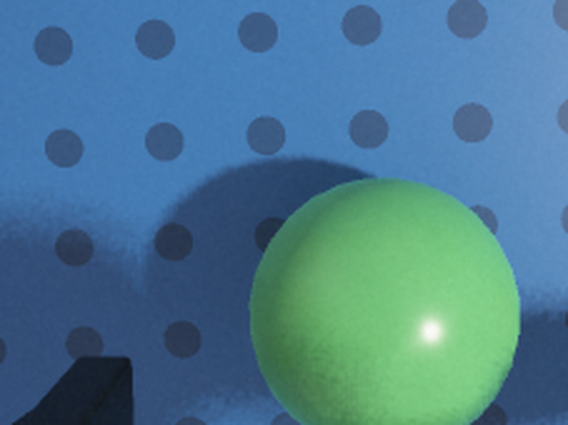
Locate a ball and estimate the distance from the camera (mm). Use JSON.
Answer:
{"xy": [384, 316], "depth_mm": 100}

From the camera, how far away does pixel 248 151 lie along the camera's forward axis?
138mm

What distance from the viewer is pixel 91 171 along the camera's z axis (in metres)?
0.142

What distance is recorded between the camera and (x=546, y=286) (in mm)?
136

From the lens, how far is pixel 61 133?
14.2 centimetres

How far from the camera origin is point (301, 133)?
136mm
